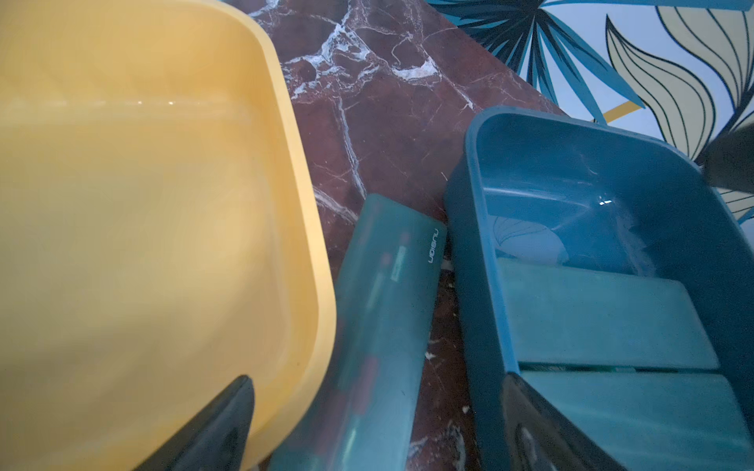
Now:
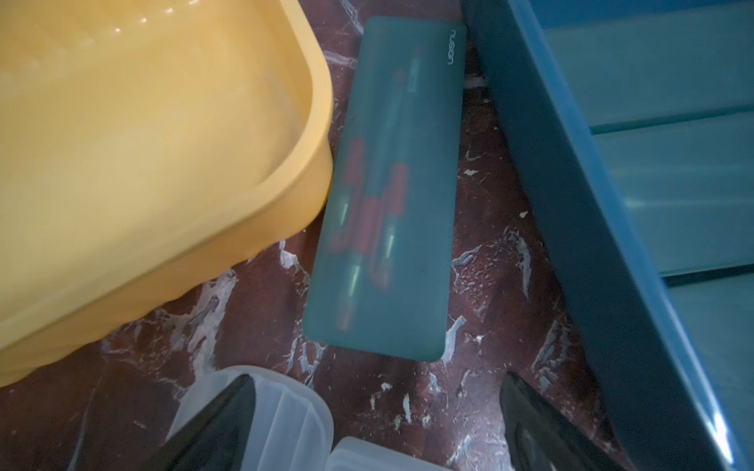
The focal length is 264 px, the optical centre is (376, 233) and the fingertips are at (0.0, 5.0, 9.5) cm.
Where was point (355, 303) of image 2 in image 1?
out of view
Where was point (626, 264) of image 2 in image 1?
out of view
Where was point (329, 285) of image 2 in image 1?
out of view
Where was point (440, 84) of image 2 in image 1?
[419, 278]
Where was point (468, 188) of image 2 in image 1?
[425, 372]
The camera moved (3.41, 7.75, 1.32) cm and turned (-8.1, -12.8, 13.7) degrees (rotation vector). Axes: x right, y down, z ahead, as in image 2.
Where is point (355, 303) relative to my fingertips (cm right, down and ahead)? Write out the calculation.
Match in image 1: out of view, so can't triangulate
Depth by eye ~ 12.9 cm
Right of the camera ~ -1.0 cm
Down from the camera ~ 3.2 cm
Offset = (right, down, depth) - fingertips = (-1.0, 3.2, 12.9) - (0.0, 5.0, 9.5) = (-1.0, -1.8, 3.4) cm
Between the fingers? no
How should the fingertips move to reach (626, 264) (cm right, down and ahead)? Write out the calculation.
Match in image 1: out of view, so can't triangulate
Depth by eye ~ 8.1 cm
Right of the camera = (x - centre x) * depth / focal length = (626 - 376) * 8.1 / 264 = 7.7 cm
Down from the camera = (y - centre y) * depth / focal length = (264 - 233) * 8.1 / 264 = 1.0 cm
Offset = (right, down, depth) - fingertips = (7.7, 1.0, 8.1) - (0.0, 5.0, 9.5) = (7.7, -4.0, -1.4) cm
Between the fingers? no
